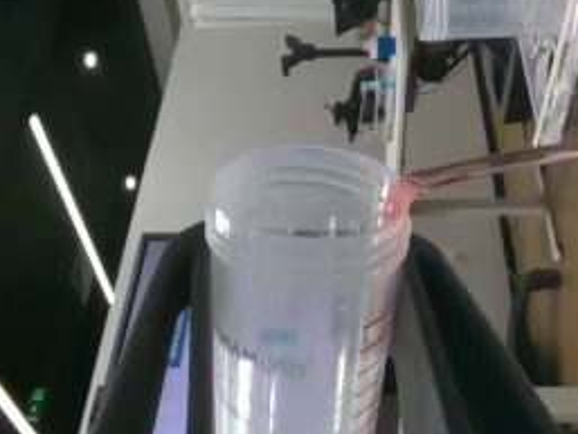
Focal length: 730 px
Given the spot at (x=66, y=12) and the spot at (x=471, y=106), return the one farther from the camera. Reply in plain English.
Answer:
Between the spot at (x=66, y=12) and the spot at (x=471, y=106), the more distant from the lens is the spot at (x=66, y=12).
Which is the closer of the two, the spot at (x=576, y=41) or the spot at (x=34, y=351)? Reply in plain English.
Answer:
The nearer to the camera, of the spot at (x=576, y=41) and the spot at (x=34, y=351), is the spot at (x=576, y=41).
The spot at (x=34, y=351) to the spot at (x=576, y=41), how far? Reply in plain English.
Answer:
Taking depth into account, the spot at (x=34, y=351) and the spot at (x=576, y=41) are 5.55 m apart.
